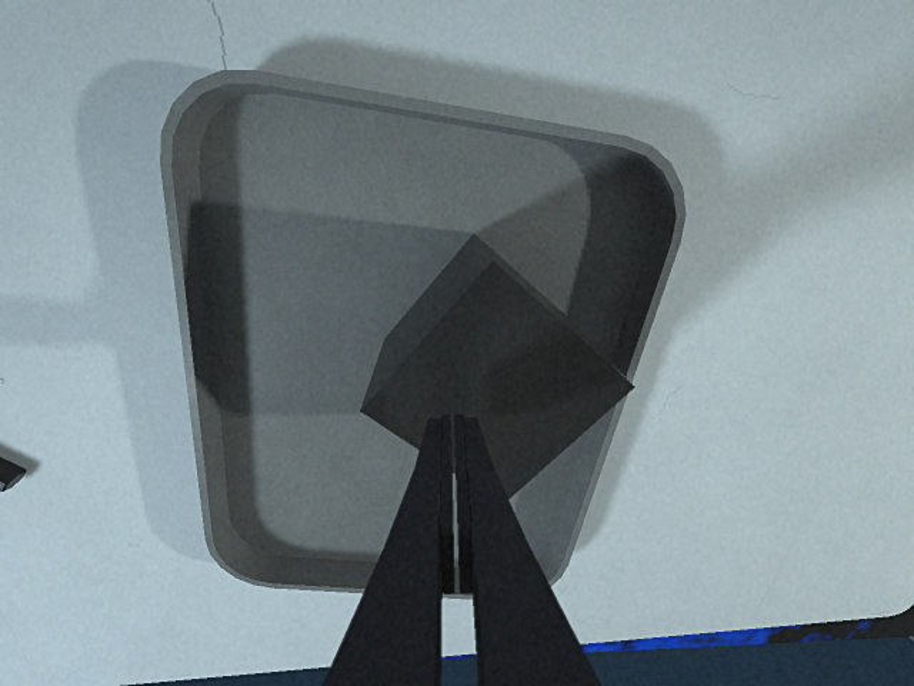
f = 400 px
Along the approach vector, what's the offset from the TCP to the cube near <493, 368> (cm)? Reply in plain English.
Projected onto the approach axis, the distance from the fingertips to the cube near <493, 368> comes to 1.0cm.
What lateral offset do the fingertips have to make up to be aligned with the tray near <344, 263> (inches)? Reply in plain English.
The sideways correction needed to align the end effector with the tray near <344, 263> is 1.4in to the left.
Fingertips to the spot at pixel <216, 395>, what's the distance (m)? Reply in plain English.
Measured from the fingertips, the spot at pixel <216, 395> is 0.105m away.
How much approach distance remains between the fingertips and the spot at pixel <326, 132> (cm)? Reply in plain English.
Projected onto the approach axis, the distance from the fingertips to the spot at pixel <326, 132> comes to 5.6cm.
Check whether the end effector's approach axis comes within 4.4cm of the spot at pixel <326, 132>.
no
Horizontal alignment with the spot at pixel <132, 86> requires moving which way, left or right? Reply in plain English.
In the photo, the spot at pixel <132, 86> is found to the left of the gripper.
